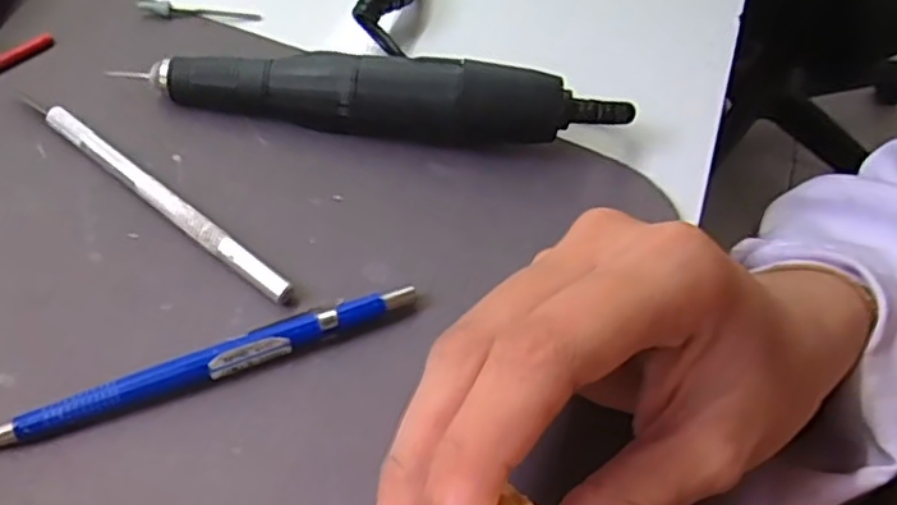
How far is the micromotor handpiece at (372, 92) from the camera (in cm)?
27.1
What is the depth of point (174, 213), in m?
0.252
